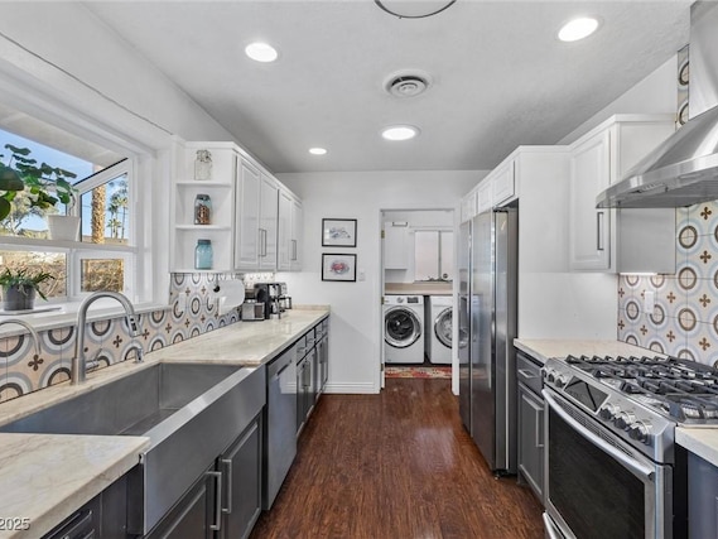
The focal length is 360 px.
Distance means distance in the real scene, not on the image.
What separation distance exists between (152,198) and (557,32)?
2.26 m

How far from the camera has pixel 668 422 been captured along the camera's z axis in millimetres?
1057

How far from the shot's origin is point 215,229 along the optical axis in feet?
7.22

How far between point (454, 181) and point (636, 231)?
2.30 m

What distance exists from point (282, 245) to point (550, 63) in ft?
7.81

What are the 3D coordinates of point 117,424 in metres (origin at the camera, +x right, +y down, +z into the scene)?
(-1.00, 0.64, 1.49)

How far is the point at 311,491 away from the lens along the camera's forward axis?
2.20 m

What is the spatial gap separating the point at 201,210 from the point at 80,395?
47.3 inches

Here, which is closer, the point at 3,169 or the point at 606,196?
the point at 3,169

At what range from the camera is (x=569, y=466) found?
1562 mm

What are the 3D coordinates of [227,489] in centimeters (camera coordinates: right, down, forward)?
(-52, 87, 142)

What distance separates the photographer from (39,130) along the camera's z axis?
4.86 ft

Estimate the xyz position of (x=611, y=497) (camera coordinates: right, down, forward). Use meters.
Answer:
(0.90, 0.82, 1.28)

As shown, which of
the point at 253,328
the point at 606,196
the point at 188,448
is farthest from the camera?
the point at 253,328

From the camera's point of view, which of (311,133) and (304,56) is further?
(311,133)

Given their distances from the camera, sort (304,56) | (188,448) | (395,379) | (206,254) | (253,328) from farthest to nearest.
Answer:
(395,379) > (253,328) > (206,254) > (304,56) > (188,448)

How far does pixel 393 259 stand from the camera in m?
5.74

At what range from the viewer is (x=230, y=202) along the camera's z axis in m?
2.23

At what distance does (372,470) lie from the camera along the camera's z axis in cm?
245

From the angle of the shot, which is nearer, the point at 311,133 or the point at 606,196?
the point at 606,196

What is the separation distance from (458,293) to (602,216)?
5.13 feet

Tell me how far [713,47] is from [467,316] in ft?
6.74

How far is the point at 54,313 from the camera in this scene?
144 centimetres
